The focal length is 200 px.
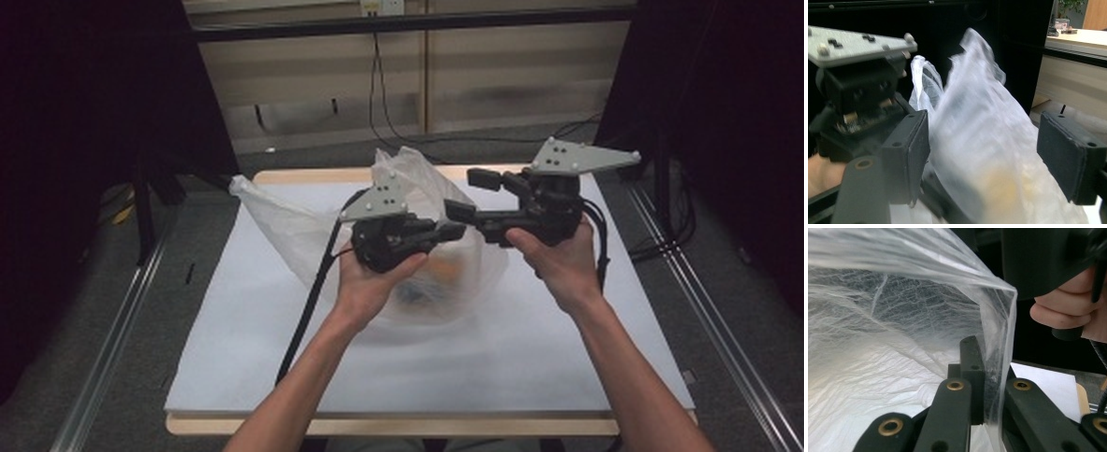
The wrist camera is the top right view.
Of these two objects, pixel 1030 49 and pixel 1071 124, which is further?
pixel 1030 49

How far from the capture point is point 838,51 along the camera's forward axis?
12.1 cm

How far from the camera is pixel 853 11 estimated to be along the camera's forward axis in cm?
109.3

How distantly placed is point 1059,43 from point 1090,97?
45.6 centimetres

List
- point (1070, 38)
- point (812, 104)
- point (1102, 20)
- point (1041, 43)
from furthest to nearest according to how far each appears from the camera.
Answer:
point (1102, 20), point (1070, 38), point (1041, 43), point (812, 104)

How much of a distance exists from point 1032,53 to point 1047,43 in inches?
11.43

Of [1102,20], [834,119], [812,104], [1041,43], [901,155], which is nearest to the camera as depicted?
[901,155]

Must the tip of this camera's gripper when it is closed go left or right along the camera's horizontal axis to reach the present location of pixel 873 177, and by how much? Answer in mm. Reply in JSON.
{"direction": "left", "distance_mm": 38}

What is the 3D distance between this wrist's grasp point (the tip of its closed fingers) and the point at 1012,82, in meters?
1.532

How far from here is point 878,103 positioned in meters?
0.158

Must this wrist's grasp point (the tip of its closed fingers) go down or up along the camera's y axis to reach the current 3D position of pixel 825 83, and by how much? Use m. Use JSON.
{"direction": "up", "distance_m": 0.025}

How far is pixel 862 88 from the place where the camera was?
0.133 metres

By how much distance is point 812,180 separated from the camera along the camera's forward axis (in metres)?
0.175

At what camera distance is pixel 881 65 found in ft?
0.465

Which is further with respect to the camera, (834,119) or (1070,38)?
(1070,38)

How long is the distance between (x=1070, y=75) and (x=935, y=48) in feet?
3.409

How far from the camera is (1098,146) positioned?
6.7 centimetres

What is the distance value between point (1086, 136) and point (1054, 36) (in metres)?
1.772

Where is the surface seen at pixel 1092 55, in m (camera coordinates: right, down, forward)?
(0.729, -0.306, 1.060)

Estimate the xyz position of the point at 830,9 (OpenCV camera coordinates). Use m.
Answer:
(-0.628, -0.509, 1.027)

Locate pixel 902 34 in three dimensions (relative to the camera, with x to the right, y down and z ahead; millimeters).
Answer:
(-339, -481, 1276)

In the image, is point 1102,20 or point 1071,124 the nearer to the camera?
point 1071,124

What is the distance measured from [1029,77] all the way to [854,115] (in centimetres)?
142.7

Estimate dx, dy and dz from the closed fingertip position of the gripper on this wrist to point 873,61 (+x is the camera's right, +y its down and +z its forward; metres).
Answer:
(-0.071, -0.041, 0.029)

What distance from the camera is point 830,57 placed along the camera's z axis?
0.377ft

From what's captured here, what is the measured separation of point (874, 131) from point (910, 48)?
0.068 m

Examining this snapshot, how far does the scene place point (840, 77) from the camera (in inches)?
4.94
